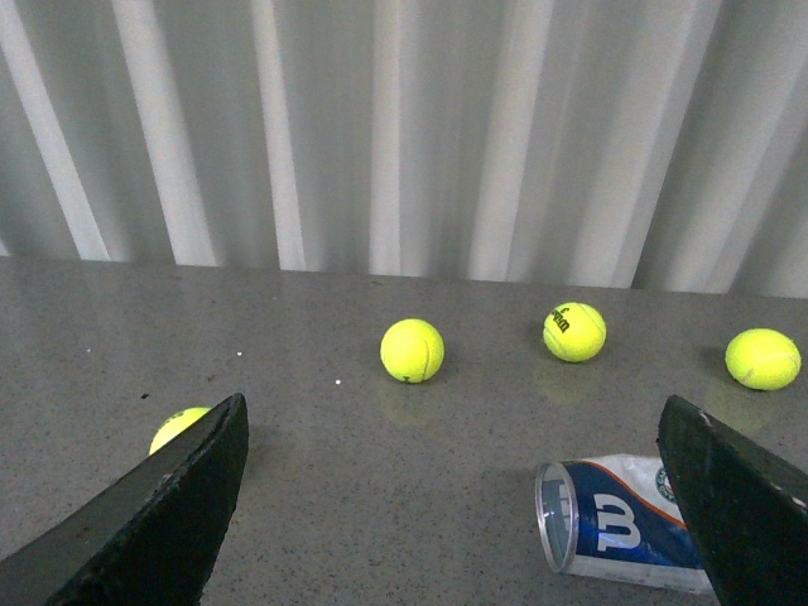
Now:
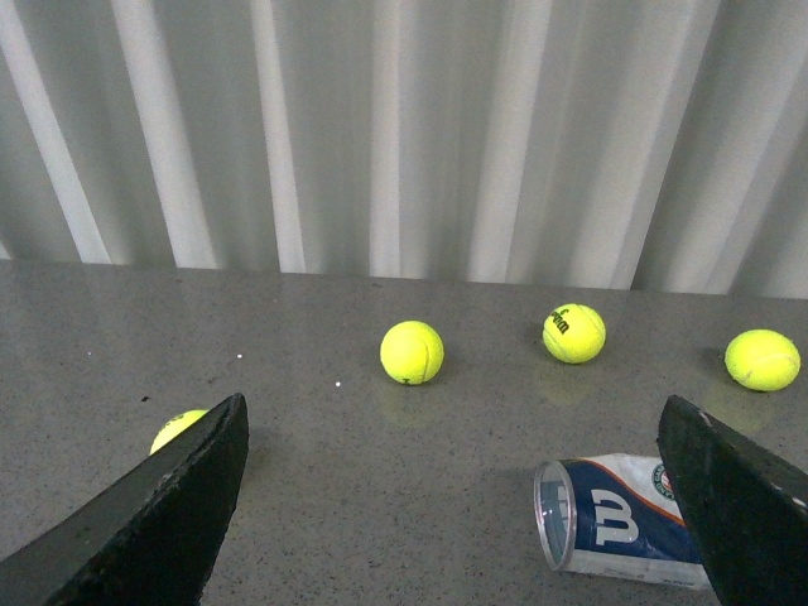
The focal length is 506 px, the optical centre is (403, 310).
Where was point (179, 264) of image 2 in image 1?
[179, 261]
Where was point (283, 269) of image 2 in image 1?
[283, 267]
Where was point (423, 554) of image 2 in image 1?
[423, 553]
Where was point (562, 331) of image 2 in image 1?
[563, 329]
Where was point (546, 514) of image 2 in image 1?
[547, 515]
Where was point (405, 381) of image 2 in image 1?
[406, 380]
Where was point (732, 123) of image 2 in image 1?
[734, 122]
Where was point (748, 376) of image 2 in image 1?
[748, 375]
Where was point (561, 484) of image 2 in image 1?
[562, 482]
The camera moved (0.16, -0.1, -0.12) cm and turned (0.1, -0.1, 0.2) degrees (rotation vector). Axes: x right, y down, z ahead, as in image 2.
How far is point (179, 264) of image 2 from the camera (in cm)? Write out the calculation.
In image 1: (179, 261)
Lens distortion: small
With the camera's turn undone = (179, 261) rotated by (-0.1, 0.1, -0.2) degrees = (180, 263)
Disparity in x = 180 − 179 = 1 px, too small to triangulate
Depth by eye ≈ 75.2 cm
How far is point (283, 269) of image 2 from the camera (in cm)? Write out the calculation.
In image 1: (283, 267)
Lens distortion: small
With the camera's turn undone = (283, 267) rotated by (-0.1, 0.1, -0.2) degrees = (284, 268)
Disparity in x = 284 − 283 = 1 px, too small to triangulate
Depth by eye ≈ 75.5 cm
